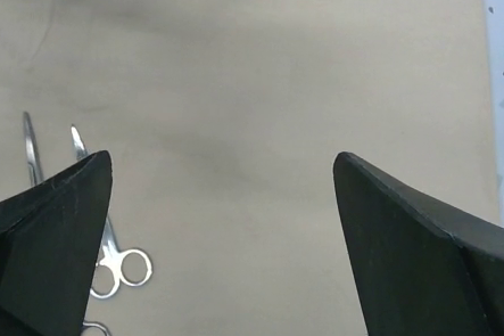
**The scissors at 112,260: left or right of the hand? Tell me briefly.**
Left, judging by the image.

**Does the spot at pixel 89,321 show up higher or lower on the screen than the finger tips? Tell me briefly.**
The spot at pixel 89,321 is lower in the photo.

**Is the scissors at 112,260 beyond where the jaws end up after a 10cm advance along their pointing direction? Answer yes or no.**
no

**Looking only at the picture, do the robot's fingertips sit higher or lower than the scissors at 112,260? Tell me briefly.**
The robot's fingertips are higher in the picture.

